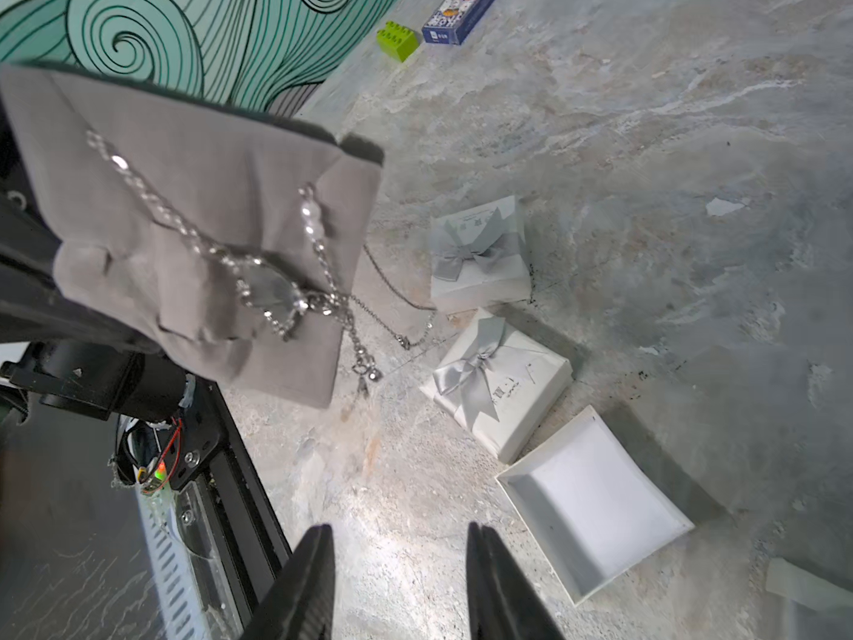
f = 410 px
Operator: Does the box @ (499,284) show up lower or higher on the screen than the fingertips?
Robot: In the photo, the box @ (499,284) appears higher than the fingertips.
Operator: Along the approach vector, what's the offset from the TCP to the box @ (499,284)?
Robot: Something like 9.0 inches.
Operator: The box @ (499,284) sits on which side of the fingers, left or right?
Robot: Looks like right.
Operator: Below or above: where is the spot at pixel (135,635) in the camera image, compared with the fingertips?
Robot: The spot at pixel (135,635) appears below the fingertips in the camera image.
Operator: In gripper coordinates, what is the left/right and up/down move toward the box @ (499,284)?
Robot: You'd move 3.2 inches right and 1.2 inches down.
